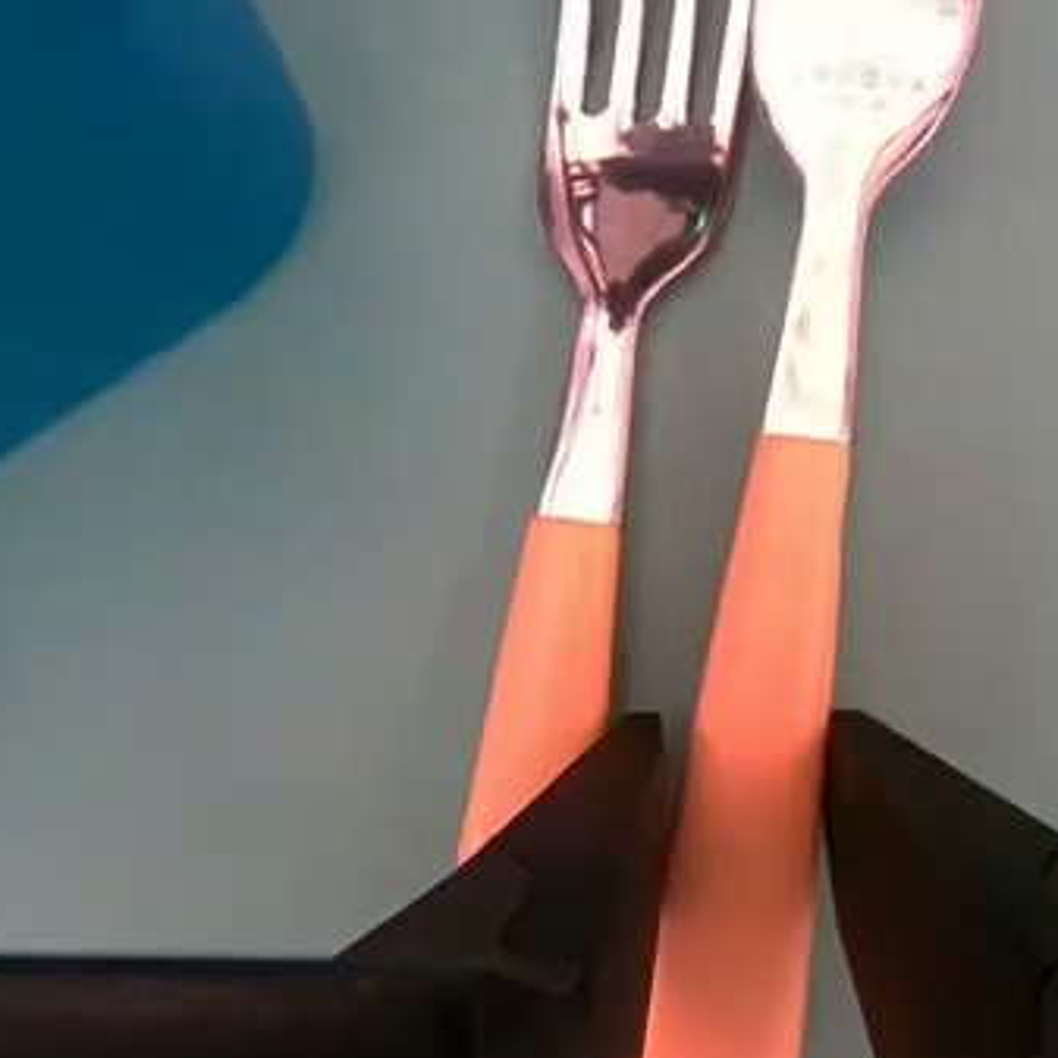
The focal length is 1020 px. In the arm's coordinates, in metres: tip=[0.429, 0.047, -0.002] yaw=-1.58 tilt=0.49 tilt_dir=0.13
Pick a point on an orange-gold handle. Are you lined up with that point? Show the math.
Orange-gold handle: pixel (554, 663)
Spot straight below the gripper: (737, 752)
Offset right in the image: about -0.019 m
Offset up in the image: about 0.009 m
Image right, in the arm's axes = (cos(yaw), sin(yaw)) = (cos(-1.58), sin(-1.58)) = (-0.009, -1.000)
Image up, in the arm's axes = (-sin(yaw), cos(yaw)) = (1.000, -0.009)
Move = offset right * image right + offset up * image up = -0.019 * (-0.009, -1.000) + 0.009 * (1.000, -0.009) = (0.009, 0.019) m
New position = tip + move = (0.429, 0.047) + (0.009, 0.019) = (0.438, 0.066) m
Distance to move = sqrt(0.009^2 + 0.019^2) = 0.021 m
Lined up (within 0.02 m)? 0.021 >= 0.02, so no
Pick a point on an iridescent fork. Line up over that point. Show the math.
Iridescent fork: pixel (638, 171)
Spot straight below the gripper: (737, 752)
Offset right in the image: about -0.011 m
Offset up in the image: about 0.066 m
Image right, in the arm's axes = (cos(yaw), sin(yaw)) = (cos(-1.58), sin(-1.58)) = (-0.009, -1.000)
Image up, in the arm's axes = (-sin(yaw), cos(yaw)) = (1.000, -0.009)
Move = offset right * image right + offset up * image up = -0.011 * (-0.009, -1.000) + 0.066 * (1.000, -0.009) = (0.066, 0.010) m
New position = tip + move = (0.429, 0.047) + (0.066, 0.010) = (0.495, 0.057) m
Distance to move = sqrt(0.066^2 + 0.010^2) = 0.067 m
Lined up before the move (within 0.02 m)? 0.067 >= 0.02, so no
